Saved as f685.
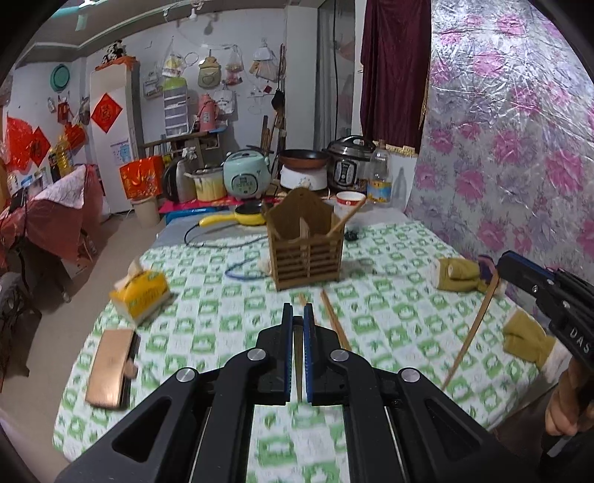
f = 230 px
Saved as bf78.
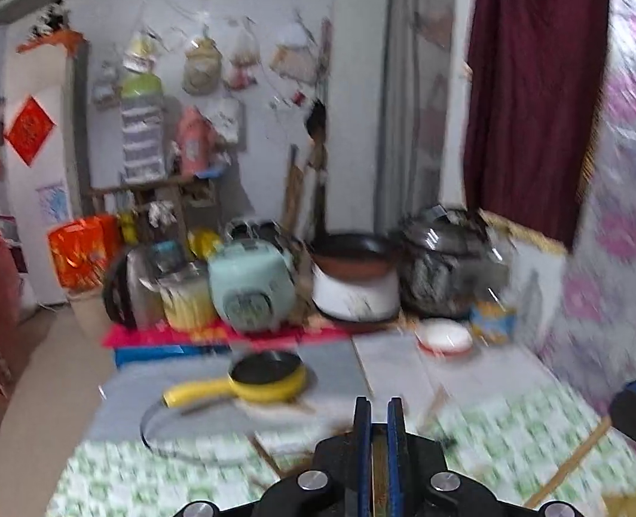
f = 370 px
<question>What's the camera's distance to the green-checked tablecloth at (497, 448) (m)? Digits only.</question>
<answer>0.47</answer>
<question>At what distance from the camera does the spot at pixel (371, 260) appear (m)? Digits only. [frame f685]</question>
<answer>0.56</answer>
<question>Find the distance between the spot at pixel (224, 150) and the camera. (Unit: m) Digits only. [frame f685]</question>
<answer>2.26</answer>
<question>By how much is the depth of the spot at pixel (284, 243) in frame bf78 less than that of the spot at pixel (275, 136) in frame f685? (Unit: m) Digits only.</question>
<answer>1.29</answer>
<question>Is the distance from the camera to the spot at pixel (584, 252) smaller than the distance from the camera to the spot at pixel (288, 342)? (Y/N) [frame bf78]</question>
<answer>Y</answer>
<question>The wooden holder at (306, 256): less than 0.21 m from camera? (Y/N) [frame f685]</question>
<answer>N</answer>
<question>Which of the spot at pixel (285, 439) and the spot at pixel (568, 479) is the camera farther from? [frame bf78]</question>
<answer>spot at pixel (285, 439)</answer>
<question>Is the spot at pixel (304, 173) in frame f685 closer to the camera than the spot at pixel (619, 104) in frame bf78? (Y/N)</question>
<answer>N</answer>
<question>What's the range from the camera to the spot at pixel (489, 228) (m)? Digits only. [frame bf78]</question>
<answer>0.96</answer>
